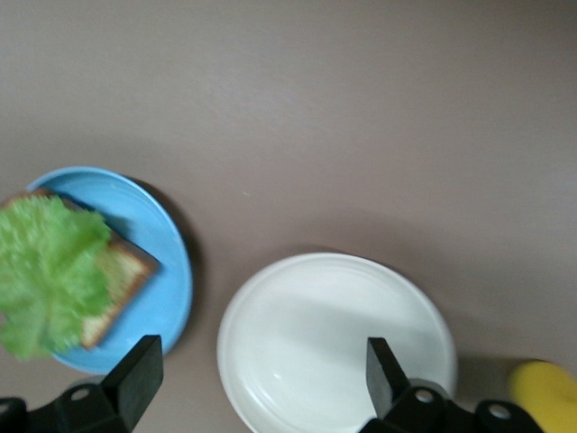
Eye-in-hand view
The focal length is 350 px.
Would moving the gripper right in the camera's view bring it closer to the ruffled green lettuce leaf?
no
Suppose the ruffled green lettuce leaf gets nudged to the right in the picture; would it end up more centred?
yes
